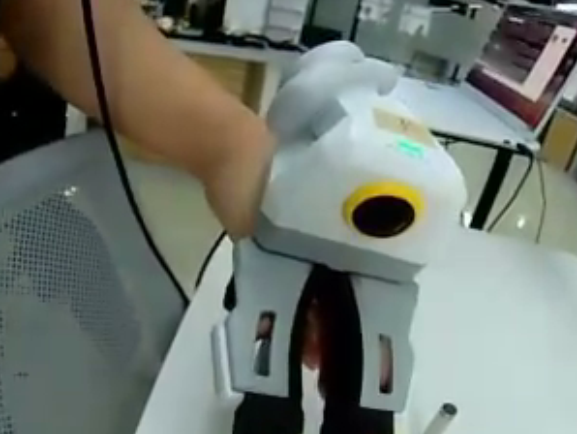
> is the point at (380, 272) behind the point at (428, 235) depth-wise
yes
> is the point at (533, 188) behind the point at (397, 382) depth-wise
yes
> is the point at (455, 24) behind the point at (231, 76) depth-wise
yes
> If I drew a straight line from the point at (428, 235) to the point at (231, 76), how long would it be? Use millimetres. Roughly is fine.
2123
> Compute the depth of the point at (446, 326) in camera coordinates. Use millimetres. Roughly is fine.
391
